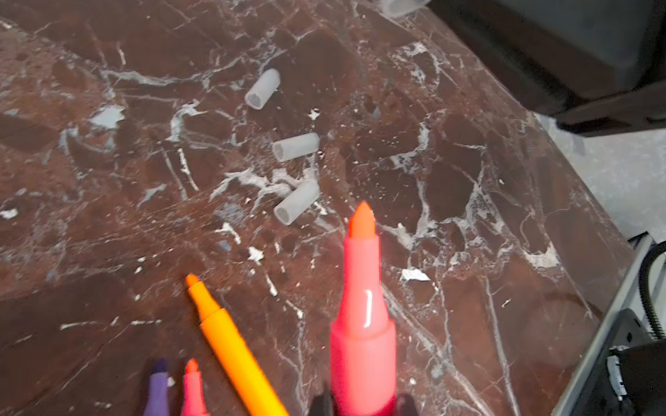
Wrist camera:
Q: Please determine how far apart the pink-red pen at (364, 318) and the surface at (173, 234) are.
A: ~19.4 cm
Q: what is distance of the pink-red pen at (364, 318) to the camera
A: ~8.4 cm
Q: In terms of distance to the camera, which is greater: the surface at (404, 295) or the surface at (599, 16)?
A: the surface at (404, 295)
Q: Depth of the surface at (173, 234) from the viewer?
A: ~24.9 cm
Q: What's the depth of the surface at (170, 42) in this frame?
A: ~31.6 cm
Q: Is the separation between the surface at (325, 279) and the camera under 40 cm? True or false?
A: true
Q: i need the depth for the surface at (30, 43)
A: ~26.3 cm
